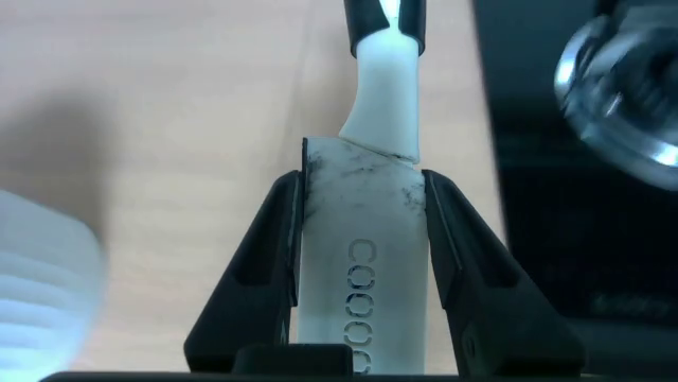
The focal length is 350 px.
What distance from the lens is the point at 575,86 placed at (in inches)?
12.83

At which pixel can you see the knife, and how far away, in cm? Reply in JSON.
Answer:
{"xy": [364, 213], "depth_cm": 11.9}

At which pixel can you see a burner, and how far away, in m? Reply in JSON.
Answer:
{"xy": [625, 94], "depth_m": 0.310}

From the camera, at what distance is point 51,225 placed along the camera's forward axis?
26.8cm

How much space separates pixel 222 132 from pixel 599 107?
0.361 m

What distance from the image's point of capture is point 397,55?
5.08 inches

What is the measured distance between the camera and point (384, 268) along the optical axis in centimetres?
11.6

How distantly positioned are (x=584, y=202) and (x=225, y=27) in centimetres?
43.5

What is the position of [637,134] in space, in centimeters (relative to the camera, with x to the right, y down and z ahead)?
(26.3, -4.9, 29.8)

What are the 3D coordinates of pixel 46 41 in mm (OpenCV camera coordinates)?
(-390, -199, 462)

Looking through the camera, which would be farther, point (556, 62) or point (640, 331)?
point (556, 62)

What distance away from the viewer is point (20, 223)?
24.2 centimetres

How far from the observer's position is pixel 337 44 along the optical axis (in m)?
0.403

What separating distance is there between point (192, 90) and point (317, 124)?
0.155 meters

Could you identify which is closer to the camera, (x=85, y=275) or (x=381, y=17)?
(x=381, y=17)

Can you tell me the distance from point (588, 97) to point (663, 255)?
0.492 feet

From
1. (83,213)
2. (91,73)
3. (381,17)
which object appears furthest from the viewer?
(91,73)

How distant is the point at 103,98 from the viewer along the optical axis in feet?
1.297

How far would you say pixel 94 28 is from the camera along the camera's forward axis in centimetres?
46.5
